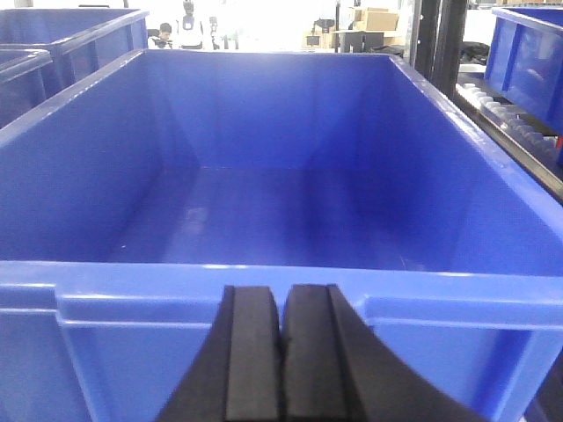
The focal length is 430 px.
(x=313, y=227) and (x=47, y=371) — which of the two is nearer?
(x=47, y=371)

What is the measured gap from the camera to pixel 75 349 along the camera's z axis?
0.620ft

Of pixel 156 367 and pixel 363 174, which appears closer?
pixel 156 367

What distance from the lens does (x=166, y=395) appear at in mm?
216

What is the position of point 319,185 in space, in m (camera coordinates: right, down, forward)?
(0.053, -0.016, 0.594)

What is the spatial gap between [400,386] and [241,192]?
51.2cm

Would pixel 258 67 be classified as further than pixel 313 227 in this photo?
Yes

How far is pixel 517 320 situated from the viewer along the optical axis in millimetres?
179

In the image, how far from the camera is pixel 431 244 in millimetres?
383

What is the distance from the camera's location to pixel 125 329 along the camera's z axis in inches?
7.20

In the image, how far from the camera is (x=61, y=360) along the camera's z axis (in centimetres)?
19.6

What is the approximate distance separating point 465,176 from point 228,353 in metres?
0.28

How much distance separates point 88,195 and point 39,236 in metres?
0.09

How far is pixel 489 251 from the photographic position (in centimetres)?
28.1

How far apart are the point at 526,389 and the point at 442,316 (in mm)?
79

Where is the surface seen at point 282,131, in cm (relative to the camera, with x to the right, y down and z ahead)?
(0.3, -9.3, 61.4)

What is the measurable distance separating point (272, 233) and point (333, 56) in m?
0.25

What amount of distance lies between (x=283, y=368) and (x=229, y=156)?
56.2 centimetres

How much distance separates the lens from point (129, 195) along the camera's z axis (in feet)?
1.67

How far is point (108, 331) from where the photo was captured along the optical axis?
183mm

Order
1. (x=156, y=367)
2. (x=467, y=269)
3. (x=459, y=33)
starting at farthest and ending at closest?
(x=459, y=33), (x=467, y=269), (x=156, y=367)

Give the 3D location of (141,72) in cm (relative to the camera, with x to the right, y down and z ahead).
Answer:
(-17.6, -15.8, 55.5)

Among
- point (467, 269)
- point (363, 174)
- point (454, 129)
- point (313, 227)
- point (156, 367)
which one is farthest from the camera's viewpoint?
point (363, 174)
